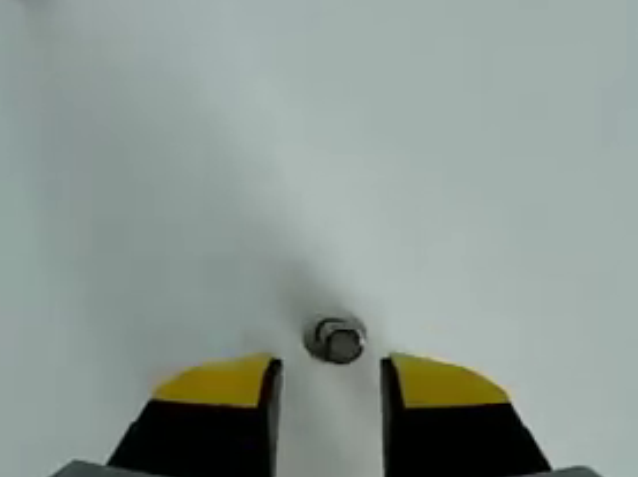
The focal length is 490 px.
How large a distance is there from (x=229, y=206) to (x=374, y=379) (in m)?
0.081

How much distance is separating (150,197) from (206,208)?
2.2 centimetres

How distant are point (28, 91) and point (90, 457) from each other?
15.5cm

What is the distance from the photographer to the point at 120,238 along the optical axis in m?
0.172

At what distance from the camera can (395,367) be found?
10.9 centimetres

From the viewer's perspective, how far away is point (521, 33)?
18.8cm

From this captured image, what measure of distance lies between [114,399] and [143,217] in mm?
70

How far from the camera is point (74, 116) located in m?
0.178

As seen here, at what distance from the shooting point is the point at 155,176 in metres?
0.176

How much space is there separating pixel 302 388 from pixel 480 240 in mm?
83

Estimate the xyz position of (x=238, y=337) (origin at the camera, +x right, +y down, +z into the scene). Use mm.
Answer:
(-28, 36, 169)

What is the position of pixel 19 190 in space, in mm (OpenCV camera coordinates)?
(-123, -15, 174)

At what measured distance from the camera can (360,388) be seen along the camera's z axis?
167 mm

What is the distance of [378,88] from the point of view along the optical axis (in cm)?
18.2

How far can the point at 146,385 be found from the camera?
16.5 centimetres

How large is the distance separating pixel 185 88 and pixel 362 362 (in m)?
0.124

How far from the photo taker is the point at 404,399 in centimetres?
9.4

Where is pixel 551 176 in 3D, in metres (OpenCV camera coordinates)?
(0.093, -0.022, 0.179)
